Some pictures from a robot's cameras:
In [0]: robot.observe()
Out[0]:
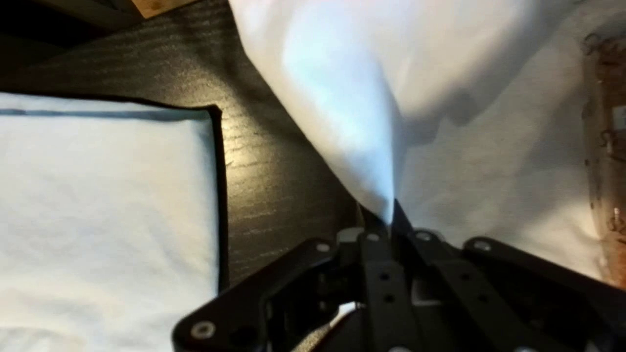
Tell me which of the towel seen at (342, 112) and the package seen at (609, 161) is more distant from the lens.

It's the package.

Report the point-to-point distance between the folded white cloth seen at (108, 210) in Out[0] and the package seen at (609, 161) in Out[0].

Roughly 0.257m in a straight line.

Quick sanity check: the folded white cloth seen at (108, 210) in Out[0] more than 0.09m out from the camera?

yes

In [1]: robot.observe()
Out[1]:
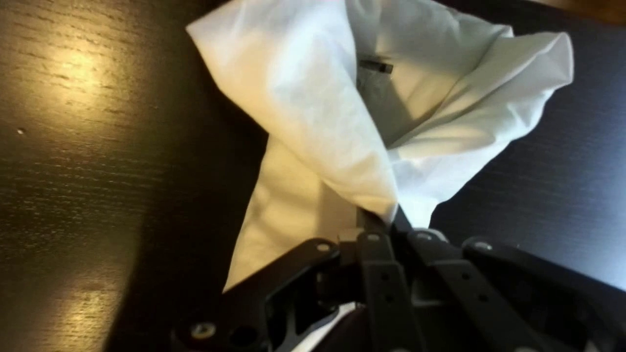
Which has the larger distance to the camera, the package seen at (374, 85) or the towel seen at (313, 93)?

That would be the package.

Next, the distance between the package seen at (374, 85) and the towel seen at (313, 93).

I get 0.086m.

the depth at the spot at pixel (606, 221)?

Estimated at 0.296m.

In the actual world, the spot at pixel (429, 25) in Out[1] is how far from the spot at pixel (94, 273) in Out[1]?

About 0.272m apart.

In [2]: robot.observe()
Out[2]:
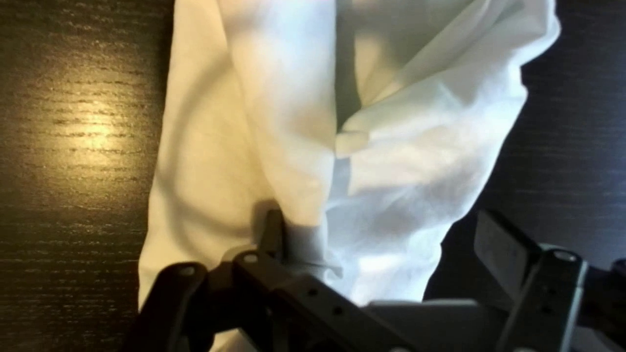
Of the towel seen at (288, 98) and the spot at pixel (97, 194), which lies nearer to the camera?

The towel seen at (288, 98) sits closer.

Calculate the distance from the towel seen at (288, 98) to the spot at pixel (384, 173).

~0.053m

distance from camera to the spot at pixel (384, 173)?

I'd say 0.157m.

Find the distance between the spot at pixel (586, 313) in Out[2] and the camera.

It's 0.115m away.

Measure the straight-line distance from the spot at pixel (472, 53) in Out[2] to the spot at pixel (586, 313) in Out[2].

It comes to 0.103m.

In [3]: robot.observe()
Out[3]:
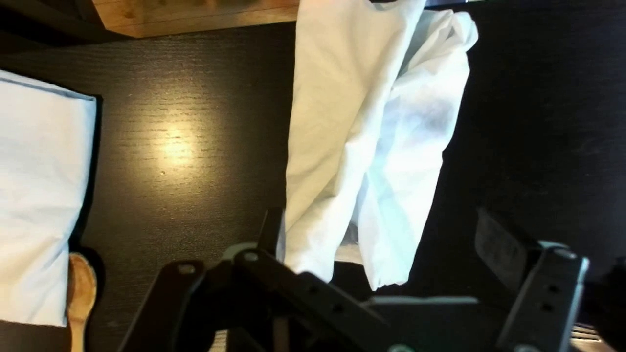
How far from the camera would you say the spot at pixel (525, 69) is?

Approximately 0.346m.

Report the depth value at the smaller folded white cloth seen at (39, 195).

Its depth is about 0.364m.

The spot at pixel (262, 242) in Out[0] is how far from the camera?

Approximately 0.214m.

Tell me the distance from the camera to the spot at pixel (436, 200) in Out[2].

0.164m, roughly.

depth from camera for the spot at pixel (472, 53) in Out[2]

I'd say 0.149m.

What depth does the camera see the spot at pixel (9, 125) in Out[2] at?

0.170m, roughly.

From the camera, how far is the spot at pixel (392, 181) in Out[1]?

The camera is 0.149m from the spot at pixel (392, 181) in Out[1].

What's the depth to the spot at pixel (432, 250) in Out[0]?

0.119m or so.

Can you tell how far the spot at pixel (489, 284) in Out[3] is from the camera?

0.399m, roughly.

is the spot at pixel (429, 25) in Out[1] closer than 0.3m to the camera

yes

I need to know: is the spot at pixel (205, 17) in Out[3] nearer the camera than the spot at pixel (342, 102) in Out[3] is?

no

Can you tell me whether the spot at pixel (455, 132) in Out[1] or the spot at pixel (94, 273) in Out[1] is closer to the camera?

Going with the spot at pixel (455, 132) in Out[1].

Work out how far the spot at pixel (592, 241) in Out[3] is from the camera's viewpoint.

The depth is 0.384m.

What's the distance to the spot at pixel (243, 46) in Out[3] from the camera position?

Close to 0.348m.

